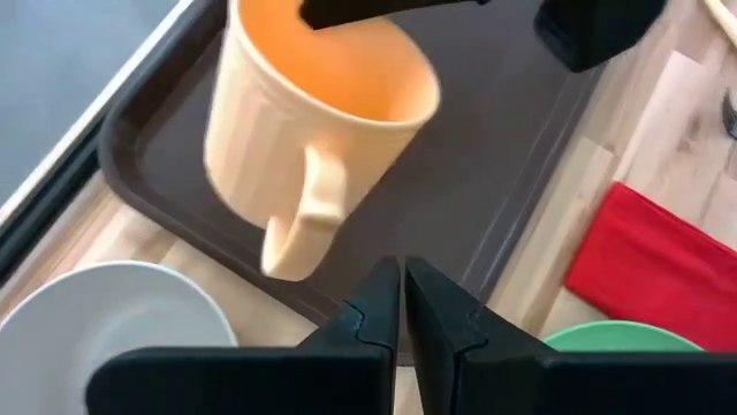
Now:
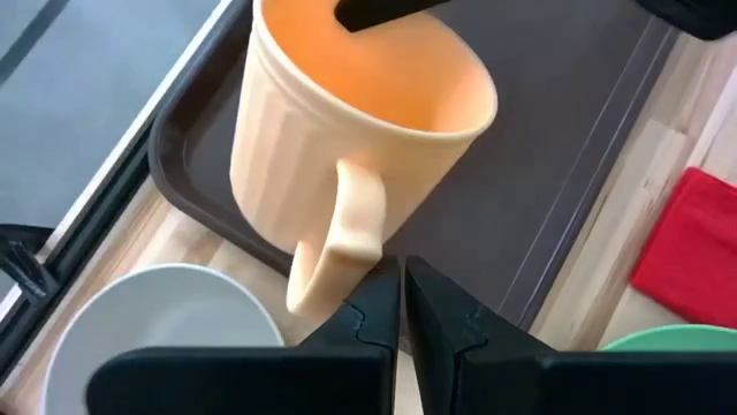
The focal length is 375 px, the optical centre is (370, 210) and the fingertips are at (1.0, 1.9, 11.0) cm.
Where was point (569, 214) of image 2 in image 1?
[512, 220]
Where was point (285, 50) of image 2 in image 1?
[258, 47]
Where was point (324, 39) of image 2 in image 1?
[291, 37]
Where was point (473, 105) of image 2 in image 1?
[420, 98]
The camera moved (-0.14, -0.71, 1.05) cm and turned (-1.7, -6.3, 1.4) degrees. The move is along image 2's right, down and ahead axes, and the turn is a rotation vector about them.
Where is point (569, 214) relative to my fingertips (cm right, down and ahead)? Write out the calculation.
Same point in image 1: (512, 220)
Lens distortion: small
Without the rotation = (512, 220) rotated by (1.7, 6.3, -1.4) degrees = (561, 205)
Disparity in y = 205 - 214 = -9 px, too small to triangulate
Depth ~ 30.2 cm
Right of the camera ~ 16.2 cm
Down from the camera ~ 0.3 cm
Offset = (right, down, depth) - fingertips = (16.2, 0.3, 30.2) - (1.0, 1.9, 11.0) = (15.2, -1.6, 19.2) cm
Between the fingers? no
